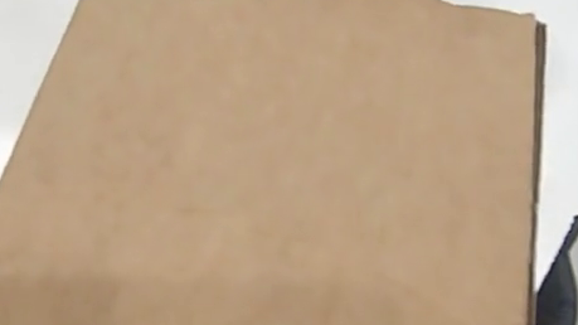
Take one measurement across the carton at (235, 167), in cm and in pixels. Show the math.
Real size ≈ 8.3 cm
Endpoints: (42, 84), (531, 296)
Size in pixels = √((531 - 42)² + (296 - 84)²) = 533 px
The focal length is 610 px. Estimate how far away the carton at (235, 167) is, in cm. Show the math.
Depth = focal length · real size / size in pixels = 610 · 8.3 / 533 = 9.5 cm
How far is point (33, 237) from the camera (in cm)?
8.7
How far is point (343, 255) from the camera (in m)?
0.089
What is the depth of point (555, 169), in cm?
19.4
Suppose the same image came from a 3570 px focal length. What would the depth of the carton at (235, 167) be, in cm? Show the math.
Depth = focal length · real size / size in pixels = 3570 · 8.3 / 533 = 55.6 cm
